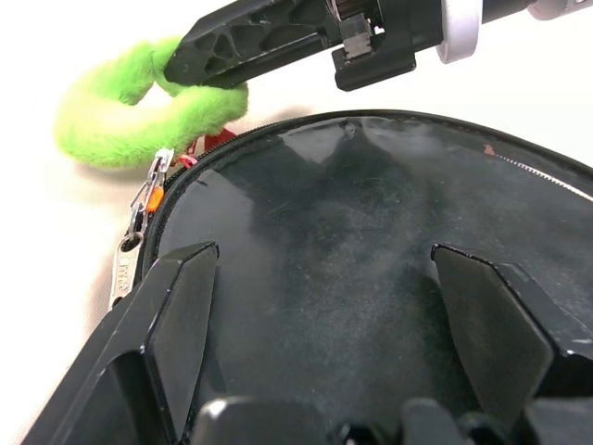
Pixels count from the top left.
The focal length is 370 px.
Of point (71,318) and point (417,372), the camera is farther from point (71,318).
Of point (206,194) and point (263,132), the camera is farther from point (263,132).
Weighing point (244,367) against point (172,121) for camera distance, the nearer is point (244,367).
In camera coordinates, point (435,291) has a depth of 4.1 in.
